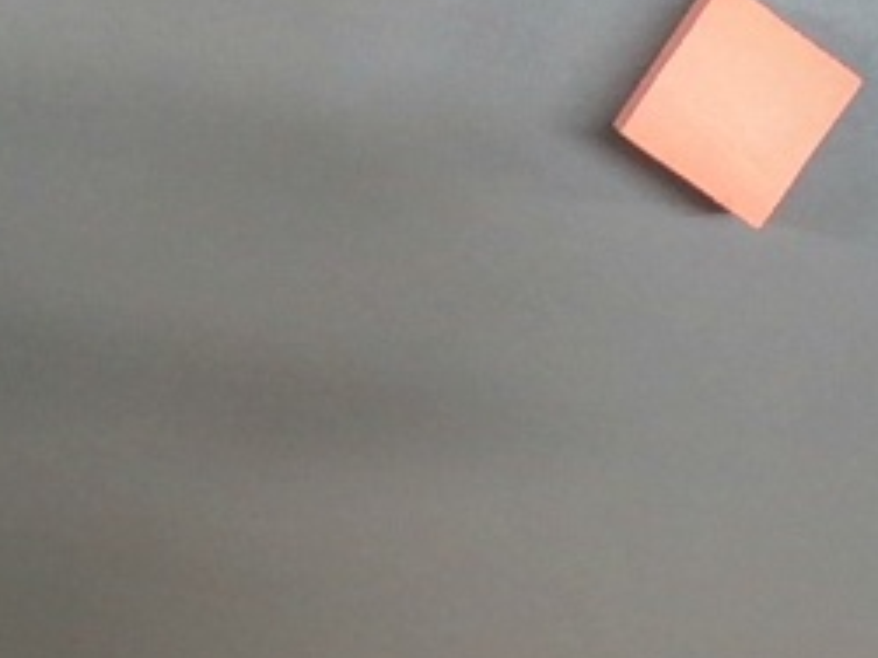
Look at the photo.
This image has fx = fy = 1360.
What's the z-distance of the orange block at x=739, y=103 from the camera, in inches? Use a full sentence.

From where the picture was taken, the orange block at x=739, y=103 is about 18.2 in away.

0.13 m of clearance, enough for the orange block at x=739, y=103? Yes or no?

Yes

